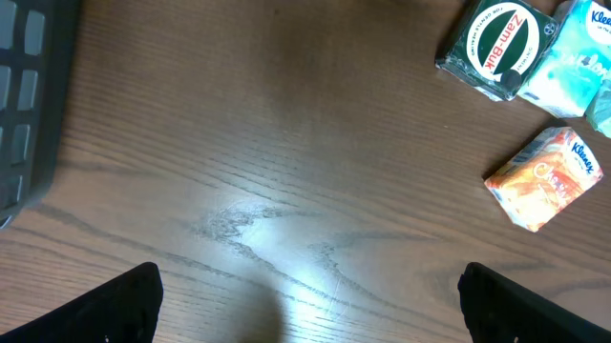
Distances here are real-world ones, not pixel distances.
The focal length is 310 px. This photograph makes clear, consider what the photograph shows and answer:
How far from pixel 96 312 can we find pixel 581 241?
1.237 feet

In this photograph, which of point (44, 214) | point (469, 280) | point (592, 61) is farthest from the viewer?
point (44, 214)

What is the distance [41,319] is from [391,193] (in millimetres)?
244

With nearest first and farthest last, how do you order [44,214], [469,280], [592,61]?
1. [469,280]
2. [592,61]
3. [44,214]

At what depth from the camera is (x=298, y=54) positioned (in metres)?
0.246

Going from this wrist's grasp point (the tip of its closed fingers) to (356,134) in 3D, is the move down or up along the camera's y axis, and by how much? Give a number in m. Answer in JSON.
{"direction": "up", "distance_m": 0.065}

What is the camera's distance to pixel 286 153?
0.259 metres

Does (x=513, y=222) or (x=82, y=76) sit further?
(x=513, y=222)

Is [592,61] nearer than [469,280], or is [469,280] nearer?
[469,280]

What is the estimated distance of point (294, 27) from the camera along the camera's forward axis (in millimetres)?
242

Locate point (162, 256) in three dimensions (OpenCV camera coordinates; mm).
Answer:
(-126, 74, 269)

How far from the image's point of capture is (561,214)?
0.282 m

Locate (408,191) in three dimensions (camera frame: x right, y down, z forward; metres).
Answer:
(0.088, 0.017, 0.270)

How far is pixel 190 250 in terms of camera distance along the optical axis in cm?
26.9

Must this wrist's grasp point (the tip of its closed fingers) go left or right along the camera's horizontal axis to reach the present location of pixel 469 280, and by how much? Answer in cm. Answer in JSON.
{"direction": "right", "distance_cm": 4.9}

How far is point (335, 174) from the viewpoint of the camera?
0.867 ft

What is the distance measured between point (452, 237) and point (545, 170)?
0.091m

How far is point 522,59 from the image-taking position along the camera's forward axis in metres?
0.230

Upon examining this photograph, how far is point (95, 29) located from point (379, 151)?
243 mm

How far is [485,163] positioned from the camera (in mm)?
270

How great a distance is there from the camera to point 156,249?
0.877 feet

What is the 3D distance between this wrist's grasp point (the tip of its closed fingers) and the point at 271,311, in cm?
21.2

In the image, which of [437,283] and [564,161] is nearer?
[564,161]

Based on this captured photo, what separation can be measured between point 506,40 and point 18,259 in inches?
17.01

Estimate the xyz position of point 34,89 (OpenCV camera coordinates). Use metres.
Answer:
(-0.177, -0.054, 0.199)

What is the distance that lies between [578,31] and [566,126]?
8.2cm

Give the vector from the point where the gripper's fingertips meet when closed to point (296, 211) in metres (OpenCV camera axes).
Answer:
(-0.008, 0.001, 0.173)
